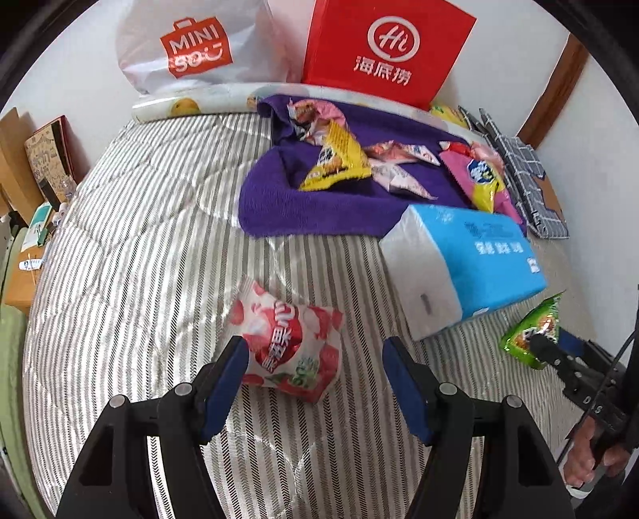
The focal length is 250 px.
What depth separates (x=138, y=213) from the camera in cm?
17.5

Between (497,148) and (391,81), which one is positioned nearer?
(391,81)

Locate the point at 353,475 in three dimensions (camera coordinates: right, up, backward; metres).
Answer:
(0.024, -0.125, -0.117)

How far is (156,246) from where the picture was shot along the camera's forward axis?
165mm

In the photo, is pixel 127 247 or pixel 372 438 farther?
pixel 127 247

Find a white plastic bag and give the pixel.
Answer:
[192,44]

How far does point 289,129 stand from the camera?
23.7 cm

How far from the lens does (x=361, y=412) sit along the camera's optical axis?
0.453 ft

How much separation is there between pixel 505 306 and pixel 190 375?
227 mm

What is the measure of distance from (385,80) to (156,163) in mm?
359

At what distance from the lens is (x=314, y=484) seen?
0.363 ft

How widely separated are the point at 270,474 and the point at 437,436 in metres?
0.11

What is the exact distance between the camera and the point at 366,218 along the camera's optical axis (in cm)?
18.5

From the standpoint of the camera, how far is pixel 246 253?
17.8cm

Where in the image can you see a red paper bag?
[383, 48]

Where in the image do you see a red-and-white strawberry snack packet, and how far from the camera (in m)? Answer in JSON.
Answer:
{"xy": [294, 351], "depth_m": 0.128}

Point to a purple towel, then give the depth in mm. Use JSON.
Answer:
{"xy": [319, 207], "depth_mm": 174}

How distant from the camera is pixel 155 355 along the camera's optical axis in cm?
12.9

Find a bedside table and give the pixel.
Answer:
(21, 286)

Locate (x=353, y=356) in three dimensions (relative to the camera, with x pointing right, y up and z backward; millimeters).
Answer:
(25, -52, -156)

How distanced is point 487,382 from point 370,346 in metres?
0.12

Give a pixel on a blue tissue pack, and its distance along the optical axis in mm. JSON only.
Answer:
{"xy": [471, 259], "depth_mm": 139}
